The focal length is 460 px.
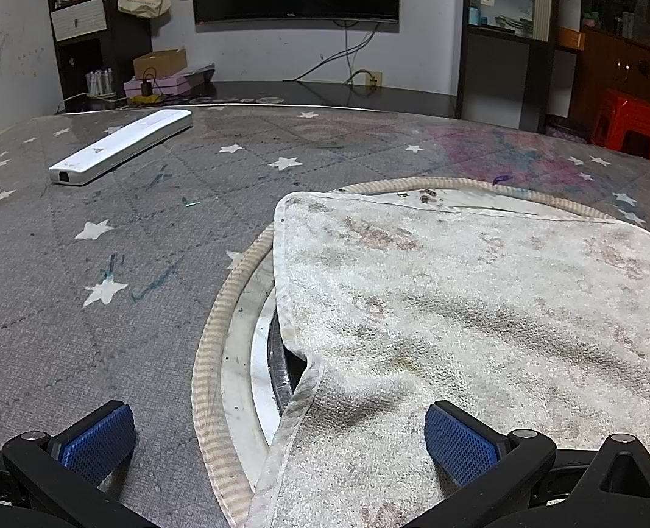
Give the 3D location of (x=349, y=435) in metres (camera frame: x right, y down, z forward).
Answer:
(0.009, 0.057, 0.146)

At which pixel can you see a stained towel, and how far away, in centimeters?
(494,326), 19.2 centimeters

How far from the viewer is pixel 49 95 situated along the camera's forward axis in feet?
6.351

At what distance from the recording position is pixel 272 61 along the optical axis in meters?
2.175

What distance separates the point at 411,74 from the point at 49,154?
202.2cm

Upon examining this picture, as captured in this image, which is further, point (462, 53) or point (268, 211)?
point (462, 53)

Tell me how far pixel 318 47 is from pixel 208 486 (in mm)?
2281

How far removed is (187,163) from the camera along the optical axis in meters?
0.340

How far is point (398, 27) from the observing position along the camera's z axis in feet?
6.467

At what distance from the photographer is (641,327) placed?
0.637 ft

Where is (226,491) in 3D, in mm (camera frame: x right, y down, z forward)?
(-29, 69, 125)

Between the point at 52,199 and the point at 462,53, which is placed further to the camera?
the point at 462,53

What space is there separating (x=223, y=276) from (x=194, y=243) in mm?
38

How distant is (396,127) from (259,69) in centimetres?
202.8

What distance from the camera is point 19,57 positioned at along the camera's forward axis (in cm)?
165.9

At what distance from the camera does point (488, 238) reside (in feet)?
0.848

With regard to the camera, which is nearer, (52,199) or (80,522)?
(80,522)

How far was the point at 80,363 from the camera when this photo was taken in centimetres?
16.5
